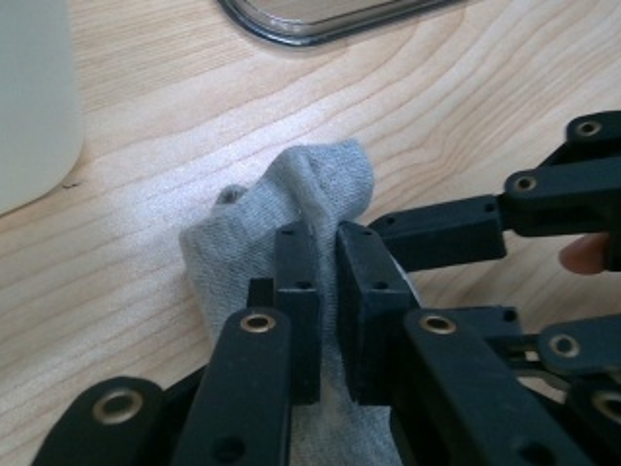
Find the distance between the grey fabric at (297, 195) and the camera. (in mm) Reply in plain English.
Around 98 mm.

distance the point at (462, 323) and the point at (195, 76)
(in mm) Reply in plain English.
Somewhere around 131 mm.

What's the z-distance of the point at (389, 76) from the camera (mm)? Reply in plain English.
Looks like 189 mm.

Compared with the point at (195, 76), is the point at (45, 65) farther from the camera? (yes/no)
No

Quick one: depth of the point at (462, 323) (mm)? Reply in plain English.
Its depth is about 71 mm.

